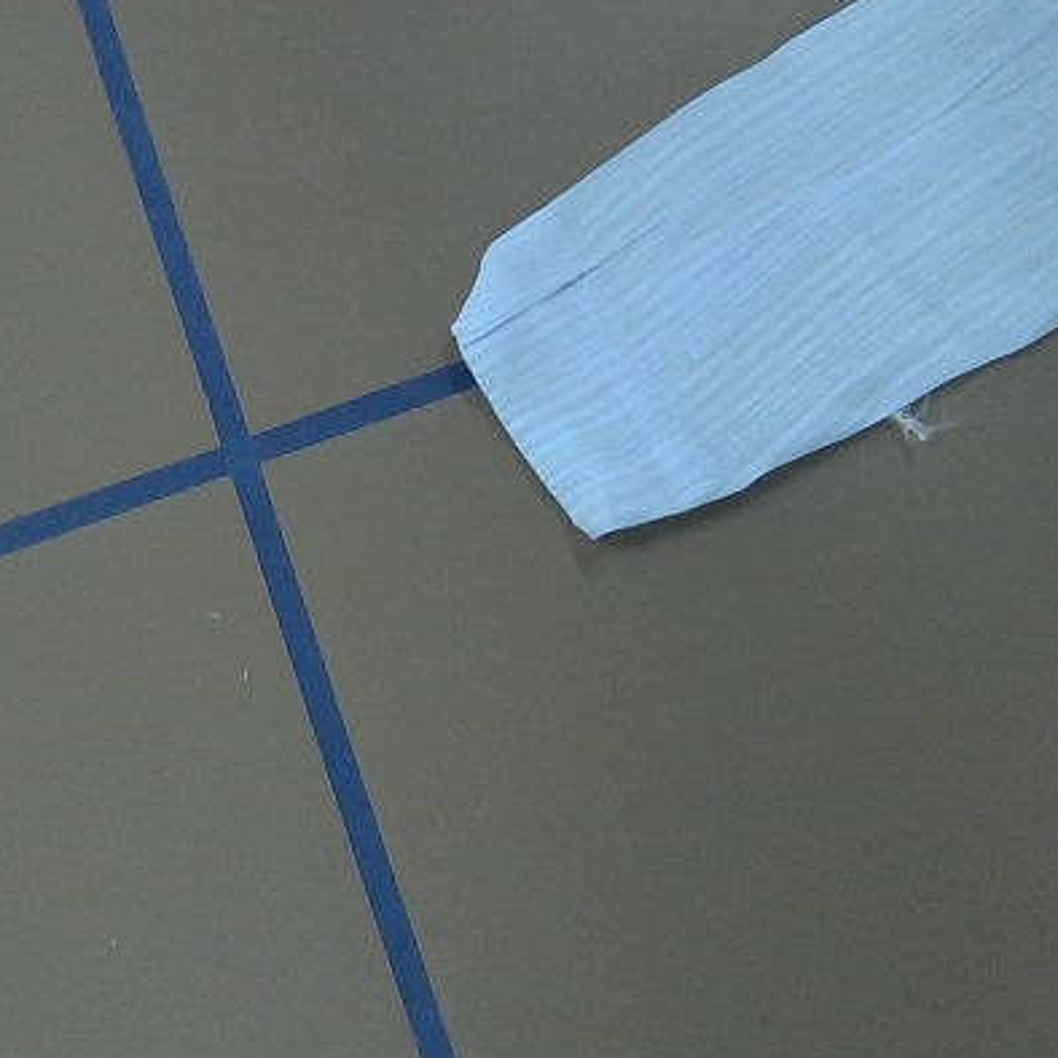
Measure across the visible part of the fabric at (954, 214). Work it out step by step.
Physical span ≈ 12.8 cm
Endpoints: (823, 22), (1038, 336)
Apparent span = √((1038 − 823)² + (336 − 22)²) = 381 px
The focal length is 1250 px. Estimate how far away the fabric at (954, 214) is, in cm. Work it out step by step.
Distance from the camera = focal length × physical span / apparent span = 1250 × 12.8 / 381 = 42.0 cm
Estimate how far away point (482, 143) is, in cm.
42.5
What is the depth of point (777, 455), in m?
0.403
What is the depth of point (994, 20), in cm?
42.4
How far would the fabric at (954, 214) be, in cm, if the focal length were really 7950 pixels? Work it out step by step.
Distance from the camera = focal length × physical span / apparent span = 7950 × 12.8 / 381 = 267.1 cm
